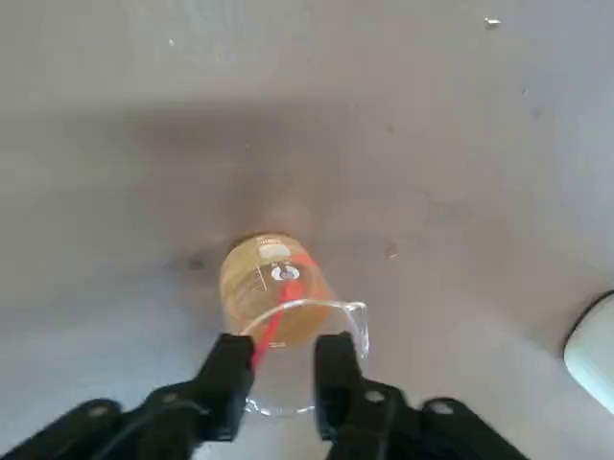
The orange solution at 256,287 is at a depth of 20.4 cm.
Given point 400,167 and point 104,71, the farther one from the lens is point 400,167.
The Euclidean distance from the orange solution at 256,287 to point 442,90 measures 18.2 cm.
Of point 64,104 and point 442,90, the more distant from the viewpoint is point 442,90.
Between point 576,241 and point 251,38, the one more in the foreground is point 251,38.
